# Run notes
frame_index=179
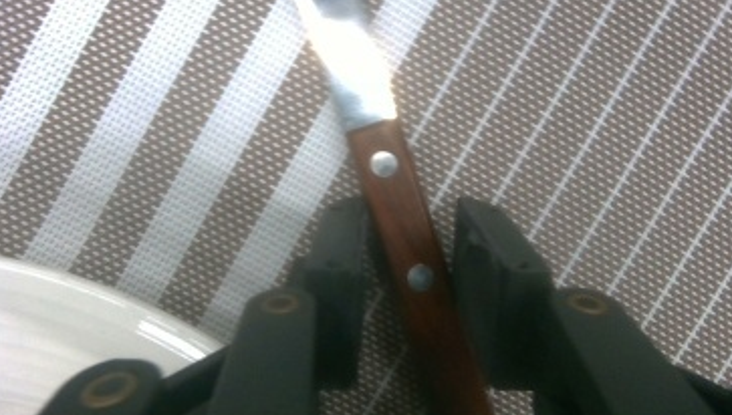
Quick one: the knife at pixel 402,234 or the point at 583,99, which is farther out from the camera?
The point at 583,99 is further away.
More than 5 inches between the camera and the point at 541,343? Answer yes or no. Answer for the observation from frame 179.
no
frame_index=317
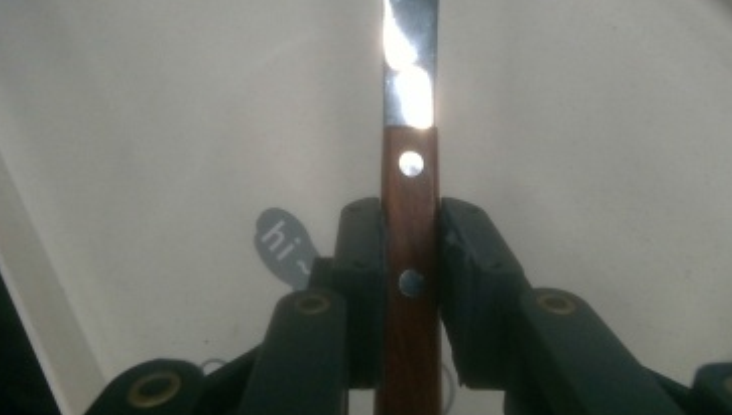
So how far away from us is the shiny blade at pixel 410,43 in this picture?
3.6 inches.
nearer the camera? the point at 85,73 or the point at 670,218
The point at 670,218 is closer to the camera.
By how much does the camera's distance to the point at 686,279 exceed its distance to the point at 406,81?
Looks like 1.9 inches.
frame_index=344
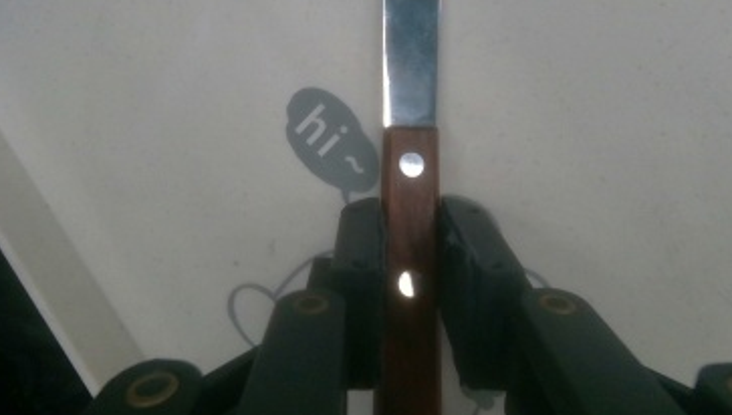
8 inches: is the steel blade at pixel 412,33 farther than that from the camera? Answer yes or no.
no
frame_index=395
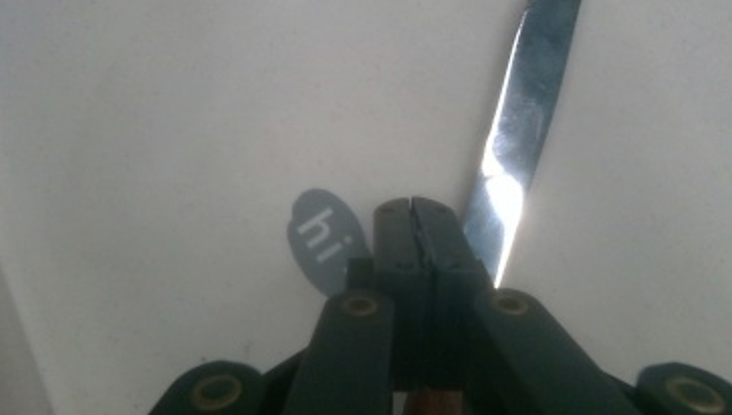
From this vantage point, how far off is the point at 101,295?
Around 4.5 inches.
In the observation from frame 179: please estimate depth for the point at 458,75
Its depth is about 4.4 inches.
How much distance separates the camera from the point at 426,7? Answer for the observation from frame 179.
Roughly 4.3 inches.
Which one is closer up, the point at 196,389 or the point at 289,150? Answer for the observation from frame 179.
Should be the point at 196,389.
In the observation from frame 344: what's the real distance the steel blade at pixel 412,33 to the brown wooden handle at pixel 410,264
That's roughly 1.9 inches.
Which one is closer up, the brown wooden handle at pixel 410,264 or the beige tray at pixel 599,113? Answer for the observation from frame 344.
The closer one is the brown wooden handle.
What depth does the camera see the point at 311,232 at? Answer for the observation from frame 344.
Around 4.7 inches.
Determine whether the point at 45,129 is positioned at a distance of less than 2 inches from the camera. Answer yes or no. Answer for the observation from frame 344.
no
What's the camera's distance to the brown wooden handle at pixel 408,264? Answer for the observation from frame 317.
Maybe 3.5 inches.
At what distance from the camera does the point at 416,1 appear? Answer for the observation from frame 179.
The point at 416,1 sits about 4.3 inches away.
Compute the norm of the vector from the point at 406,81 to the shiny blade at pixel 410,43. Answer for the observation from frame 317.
That's roughly 0.3 inches.
